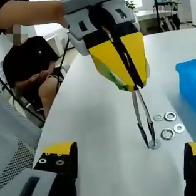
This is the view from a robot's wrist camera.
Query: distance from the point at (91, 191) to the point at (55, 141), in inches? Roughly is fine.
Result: Best guess: 4 in.
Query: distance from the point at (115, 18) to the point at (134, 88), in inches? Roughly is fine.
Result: Best guess: 3 in.
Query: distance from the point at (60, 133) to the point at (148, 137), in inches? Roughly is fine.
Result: Best guess: 6 in.
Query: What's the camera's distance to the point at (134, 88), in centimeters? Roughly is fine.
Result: Approximately 9 cm.
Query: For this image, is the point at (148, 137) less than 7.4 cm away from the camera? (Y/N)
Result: N
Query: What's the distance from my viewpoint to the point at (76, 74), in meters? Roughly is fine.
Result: Close to 0.42 m.
